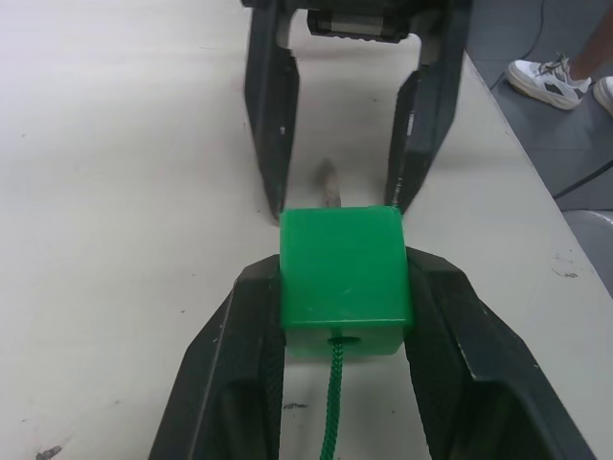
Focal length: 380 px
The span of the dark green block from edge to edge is 2.7cm.
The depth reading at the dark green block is 8.2cm.
